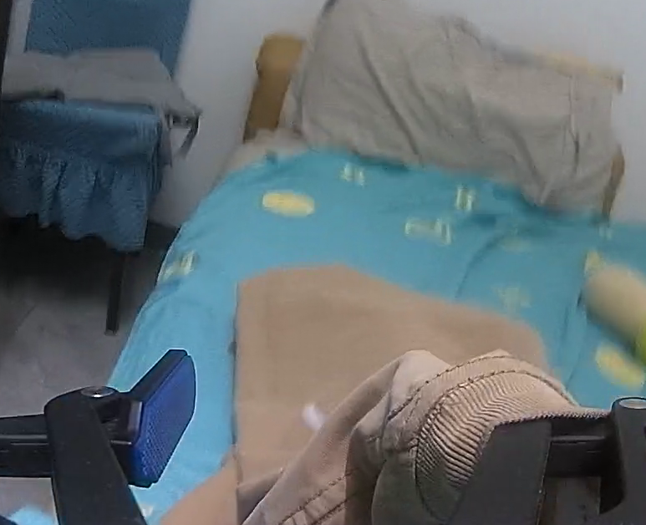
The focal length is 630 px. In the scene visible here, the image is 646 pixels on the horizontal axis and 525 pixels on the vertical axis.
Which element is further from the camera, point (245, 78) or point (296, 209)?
point (245, 78)

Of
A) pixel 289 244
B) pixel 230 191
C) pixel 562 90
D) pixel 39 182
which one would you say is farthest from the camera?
pixel 562 90

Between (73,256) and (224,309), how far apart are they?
0.911 m

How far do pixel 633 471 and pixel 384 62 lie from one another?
111.5cm

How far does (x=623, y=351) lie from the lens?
67.6cm

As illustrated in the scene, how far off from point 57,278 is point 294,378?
37.71 inches

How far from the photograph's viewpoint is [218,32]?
4.277ft

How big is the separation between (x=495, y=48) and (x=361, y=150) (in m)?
0.380

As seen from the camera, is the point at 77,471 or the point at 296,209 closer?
the point at 77,471

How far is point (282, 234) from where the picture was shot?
29.66 inches

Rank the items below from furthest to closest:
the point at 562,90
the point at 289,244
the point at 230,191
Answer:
1. the point at 562,90
2. the point at 230,191
3. the point at 289,244

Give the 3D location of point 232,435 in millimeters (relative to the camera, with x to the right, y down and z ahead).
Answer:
(-61, 119, 412)

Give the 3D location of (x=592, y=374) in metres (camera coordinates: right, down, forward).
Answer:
(0.285, 0.121, 0.609)

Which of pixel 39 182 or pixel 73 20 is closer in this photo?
pixel 39 182

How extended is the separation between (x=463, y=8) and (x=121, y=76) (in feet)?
2.430

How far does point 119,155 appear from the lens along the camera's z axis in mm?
995

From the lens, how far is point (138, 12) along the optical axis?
124.4 centimetres

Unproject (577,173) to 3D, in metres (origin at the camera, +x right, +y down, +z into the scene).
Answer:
(0.513, -0.172, 1.174)

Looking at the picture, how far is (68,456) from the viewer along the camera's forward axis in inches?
3.22

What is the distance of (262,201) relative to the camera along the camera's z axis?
0.825 meters

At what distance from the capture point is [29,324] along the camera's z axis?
1.086 m

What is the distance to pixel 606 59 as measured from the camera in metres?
1.288

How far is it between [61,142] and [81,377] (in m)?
0.402
